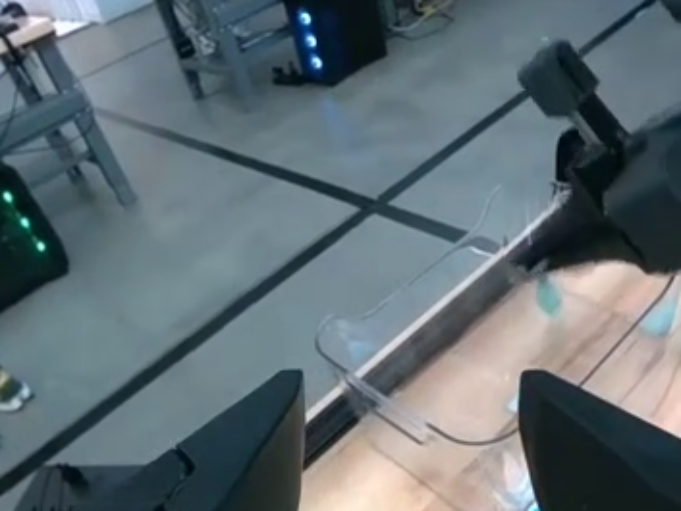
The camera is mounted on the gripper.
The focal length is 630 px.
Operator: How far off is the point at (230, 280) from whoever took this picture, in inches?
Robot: Around 89.9 inches.
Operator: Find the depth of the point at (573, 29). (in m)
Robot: Around 3.296 meters.
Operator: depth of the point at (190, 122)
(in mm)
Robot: Around 3647 millimeters.
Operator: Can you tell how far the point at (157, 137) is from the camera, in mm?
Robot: Around 3580 millimeters.
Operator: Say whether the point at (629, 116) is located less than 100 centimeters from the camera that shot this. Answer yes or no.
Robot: No.
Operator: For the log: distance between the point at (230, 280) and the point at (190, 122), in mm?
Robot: Around 1674 millimeters.
